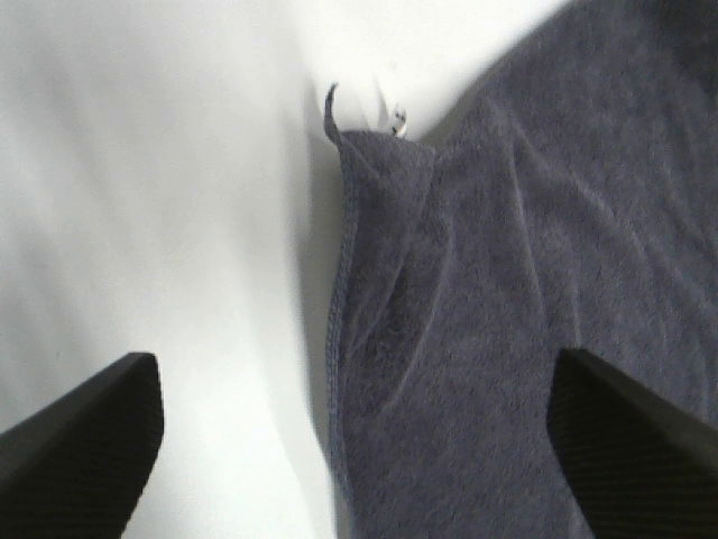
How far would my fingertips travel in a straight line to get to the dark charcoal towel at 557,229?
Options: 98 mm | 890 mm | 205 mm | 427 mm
205 mm
